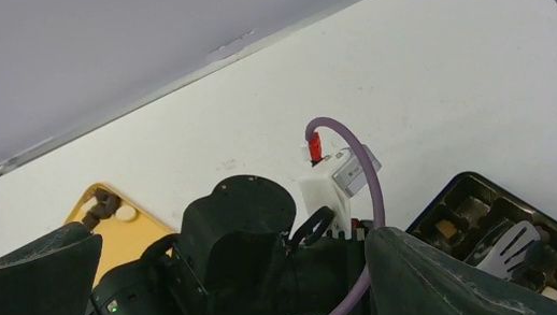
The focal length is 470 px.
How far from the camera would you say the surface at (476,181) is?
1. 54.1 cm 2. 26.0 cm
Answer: 1.
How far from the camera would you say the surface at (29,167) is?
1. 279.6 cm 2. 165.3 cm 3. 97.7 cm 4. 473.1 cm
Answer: 3.
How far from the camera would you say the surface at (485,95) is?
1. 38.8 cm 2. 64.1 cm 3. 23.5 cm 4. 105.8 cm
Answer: 2.
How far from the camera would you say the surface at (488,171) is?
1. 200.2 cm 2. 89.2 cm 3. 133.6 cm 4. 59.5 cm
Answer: 4.
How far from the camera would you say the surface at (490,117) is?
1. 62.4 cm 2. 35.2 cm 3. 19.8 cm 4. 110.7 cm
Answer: 1.
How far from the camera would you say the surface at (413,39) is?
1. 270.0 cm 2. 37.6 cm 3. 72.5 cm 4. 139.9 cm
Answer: 3.
